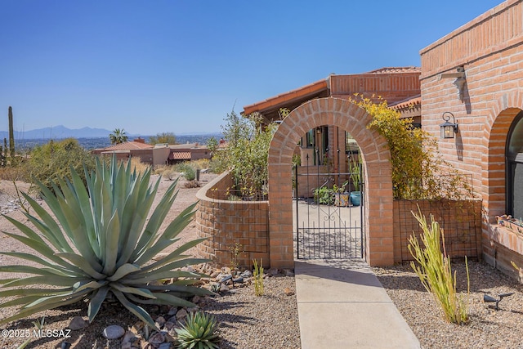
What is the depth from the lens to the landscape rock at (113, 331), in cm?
431.2
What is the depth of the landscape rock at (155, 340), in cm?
413.3
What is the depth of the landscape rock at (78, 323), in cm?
445.3
